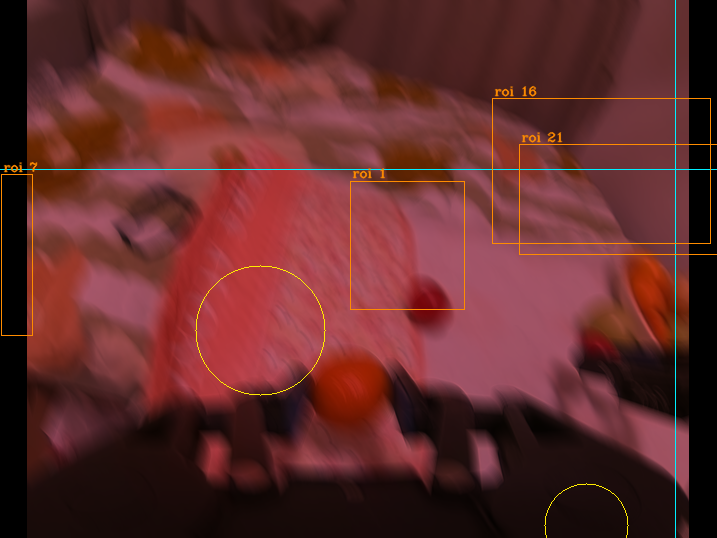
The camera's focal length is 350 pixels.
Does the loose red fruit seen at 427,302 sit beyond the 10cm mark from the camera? Yes
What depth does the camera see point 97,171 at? Approx. 56cm
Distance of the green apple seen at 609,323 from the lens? Approx. 25cm
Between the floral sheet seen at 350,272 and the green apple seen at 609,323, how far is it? Approx. 24cm
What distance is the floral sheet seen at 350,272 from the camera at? Approx. 28cm
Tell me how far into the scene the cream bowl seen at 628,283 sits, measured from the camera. Approx. 32cm
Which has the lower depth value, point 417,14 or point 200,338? Point 200,338
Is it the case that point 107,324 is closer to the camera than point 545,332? No
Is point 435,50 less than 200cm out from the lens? Yes
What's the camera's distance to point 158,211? Approx. 54cm
